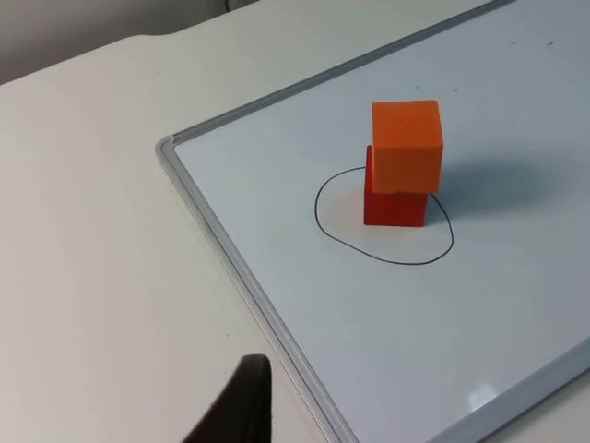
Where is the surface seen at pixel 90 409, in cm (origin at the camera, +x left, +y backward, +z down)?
(15.1, -41.5, 12.9)

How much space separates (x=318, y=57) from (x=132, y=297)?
360 mm

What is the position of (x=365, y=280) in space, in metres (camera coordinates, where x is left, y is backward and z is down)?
(-0.055, -0.459, 0.039)

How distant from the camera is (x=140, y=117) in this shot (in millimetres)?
626

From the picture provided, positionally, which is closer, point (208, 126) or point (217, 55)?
point (208, 126)

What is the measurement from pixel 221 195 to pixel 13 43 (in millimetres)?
391

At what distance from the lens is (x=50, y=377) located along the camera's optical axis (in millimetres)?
434

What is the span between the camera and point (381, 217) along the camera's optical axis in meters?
0.48

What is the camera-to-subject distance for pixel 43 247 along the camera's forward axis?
0.52 m

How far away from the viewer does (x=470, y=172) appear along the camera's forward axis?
52.1cm

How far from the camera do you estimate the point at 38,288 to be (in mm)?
489

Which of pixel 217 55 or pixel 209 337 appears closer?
pixel 209 337

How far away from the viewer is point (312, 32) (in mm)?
699

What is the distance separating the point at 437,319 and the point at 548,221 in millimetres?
137

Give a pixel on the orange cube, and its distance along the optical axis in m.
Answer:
(406,142), 0.408 m

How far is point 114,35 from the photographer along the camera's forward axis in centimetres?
76.9

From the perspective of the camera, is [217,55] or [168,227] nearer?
[168,227]

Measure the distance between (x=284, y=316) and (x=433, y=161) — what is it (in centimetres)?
16.4
